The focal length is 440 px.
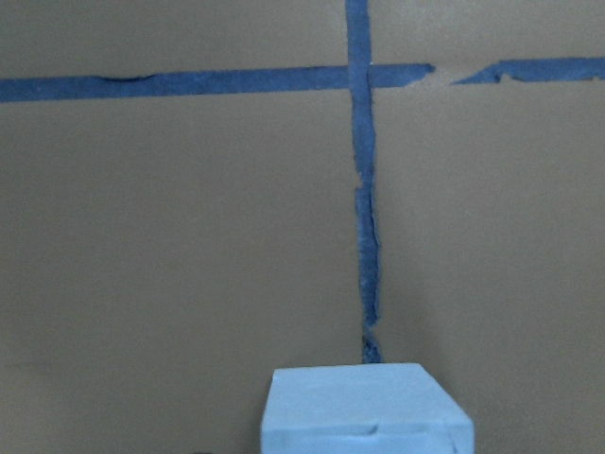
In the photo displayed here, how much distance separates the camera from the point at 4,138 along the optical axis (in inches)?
7.29

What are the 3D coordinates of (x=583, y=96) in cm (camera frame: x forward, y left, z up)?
(19.0, -12.2, 5.6)

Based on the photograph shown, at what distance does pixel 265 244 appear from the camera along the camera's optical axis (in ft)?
0.608

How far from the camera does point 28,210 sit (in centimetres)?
18.4

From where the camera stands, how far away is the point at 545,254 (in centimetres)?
18.6

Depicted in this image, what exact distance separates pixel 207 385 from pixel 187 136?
0.105 meters

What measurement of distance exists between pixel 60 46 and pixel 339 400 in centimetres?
18.3

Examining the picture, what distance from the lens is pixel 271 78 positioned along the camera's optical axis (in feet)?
0.617

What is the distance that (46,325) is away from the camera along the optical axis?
18.2 cm

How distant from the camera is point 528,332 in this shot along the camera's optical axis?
0.185 m

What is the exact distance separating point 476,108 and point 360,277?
0.089 m

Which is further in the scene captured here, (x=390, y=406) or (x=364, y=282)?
(x=364, y=282)

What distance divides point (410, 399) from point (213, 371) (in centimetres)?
8.4

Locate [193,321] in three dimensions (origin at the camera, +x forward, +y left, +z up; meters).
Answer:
(0.184, 0.046, -0.040)

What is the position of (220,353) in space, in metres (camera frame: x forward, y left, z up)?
(0.183, 0.035, -0.053)

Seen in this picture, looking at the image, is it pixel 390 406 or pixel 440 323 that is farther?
pixel 440 323

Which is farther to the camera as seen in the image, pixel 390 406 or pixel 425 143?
pixel 425 143

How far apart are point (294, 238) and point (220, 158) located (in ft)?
0.153

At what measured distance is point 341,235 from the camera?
186 millimetres

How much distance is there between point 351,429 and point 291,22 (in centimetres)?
16.1

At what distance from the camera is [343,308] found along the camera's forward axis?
0.605 feet
